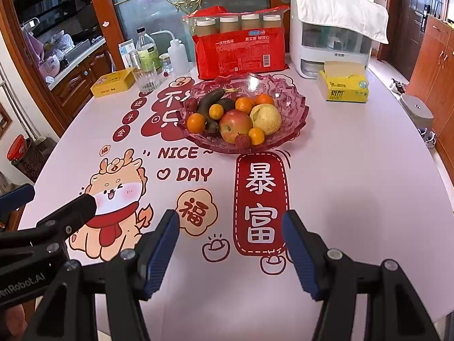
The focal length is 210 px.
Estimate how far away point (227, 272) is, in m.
0.277
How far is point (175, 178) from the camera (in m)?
0.396
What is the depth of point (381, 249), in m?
0.258
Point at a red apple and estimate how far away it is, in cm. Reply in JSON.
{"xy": [234, 126], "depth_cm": 39.6}
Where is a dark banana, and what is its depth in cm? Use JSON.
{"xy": [208, 101], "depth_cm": 44.0}
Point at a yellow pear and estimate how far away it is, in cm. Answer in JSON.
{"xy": [267, 118], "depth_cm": 38.9}
